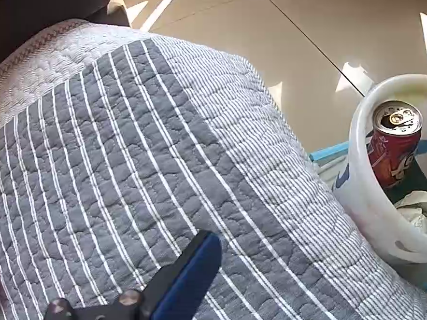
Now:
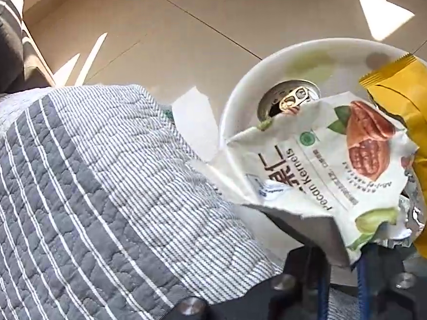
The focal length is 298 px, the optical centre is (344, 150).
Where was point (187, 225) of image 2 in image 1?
[302, 191]
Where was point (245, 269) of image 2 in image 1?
[344, 234]
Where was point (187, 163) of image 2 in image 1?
[295, 141]
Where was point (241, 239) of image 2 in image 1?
[341, 212]
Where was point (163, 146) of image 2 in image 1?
[274, 120]
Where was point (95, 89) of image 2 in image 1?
[205, 50]
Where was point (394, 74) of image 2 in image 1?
out of view
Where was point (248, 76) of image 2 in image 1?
[375, 90]
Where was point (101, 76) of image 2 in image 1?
[169, 29]
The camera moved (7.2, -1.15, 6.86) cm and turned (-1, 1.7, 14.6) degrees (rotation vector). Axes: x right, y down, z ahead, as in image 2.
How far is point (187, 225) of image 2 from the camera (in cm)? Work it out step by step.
Same point in image 1: (302, 191)
Lens distortion: too large to triangulate
Depth by eye ≈ 17.4 cm
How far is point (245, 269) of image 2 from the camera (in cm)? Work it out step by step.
Same point in image 1: (344, 234)
Lens distortion: too large to triangulate
Depth by eye ≈ 16.9 cm
